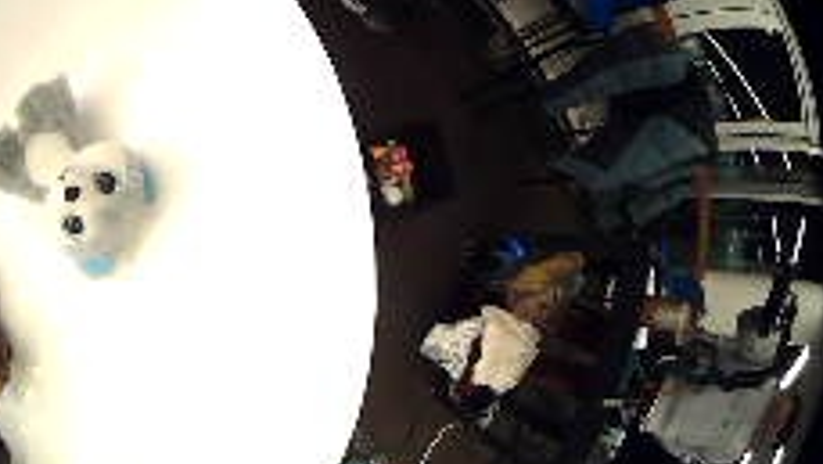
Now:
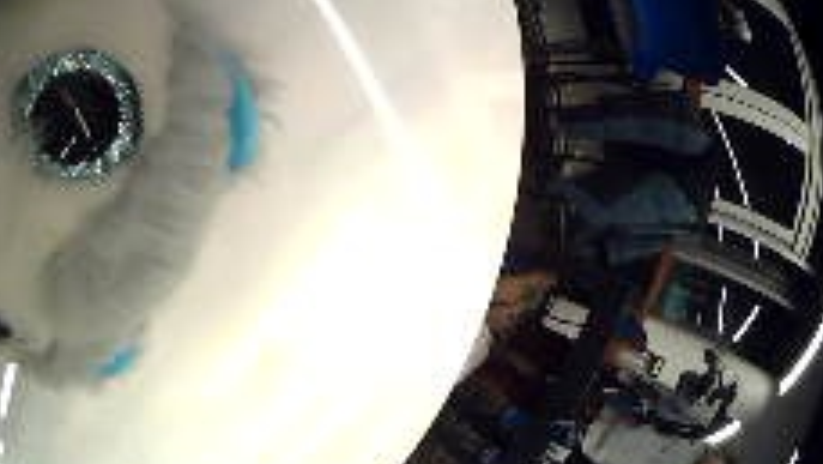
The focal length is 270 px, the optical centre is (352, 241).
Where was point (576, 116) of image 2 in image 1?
[554, 92]
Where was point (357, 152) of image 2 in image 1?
[215, 190]
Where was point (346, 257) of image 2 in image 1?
[223, 240]
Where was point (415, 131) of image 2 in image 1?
[246, 170]
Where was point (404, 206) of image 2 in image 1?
[251, 209]
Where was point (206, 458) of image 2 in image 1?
[174, 369]
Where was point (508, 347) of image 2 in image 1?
[563, 340]
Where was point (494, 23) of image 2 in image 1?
[300, 79]
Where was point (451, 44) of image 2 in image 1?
[262, 114]
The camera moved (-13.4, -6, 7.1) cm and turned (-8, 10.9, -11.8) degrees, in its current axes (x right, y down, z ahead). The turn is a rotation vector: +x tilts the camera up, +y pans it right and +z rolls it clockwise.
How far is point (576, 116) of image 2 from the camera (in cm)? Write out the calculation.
Match in image 1: (554, 92)
Lens distortion: too large to triangulate
Depth ≈ 82.1 cm
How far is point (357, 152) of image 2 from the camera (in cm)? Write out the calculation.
Match in image 1: (215, 190)
Lens distortion: too large to triangulate
Depth ≈ 9.9 cm
